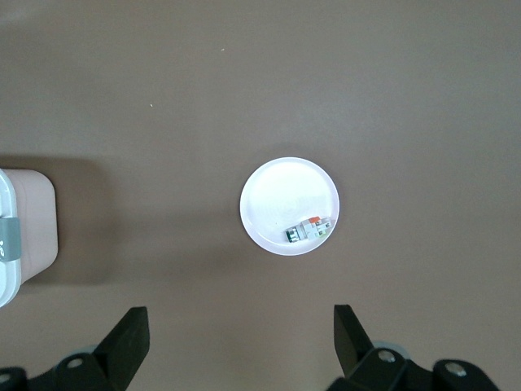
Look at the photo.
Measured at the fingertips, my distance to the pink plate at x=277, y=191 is 439 mm.
